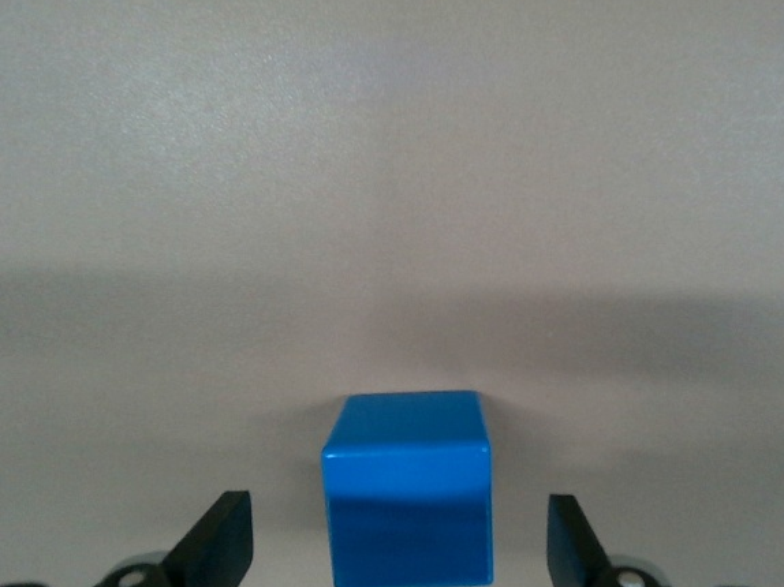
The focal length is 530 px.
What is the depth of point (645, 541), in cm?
21.6
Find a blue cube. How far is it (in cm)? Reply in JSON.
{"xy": [407, 492], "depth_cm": 16.0}
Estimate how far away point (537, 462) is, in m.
0.209
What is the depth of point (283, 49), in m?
0.178
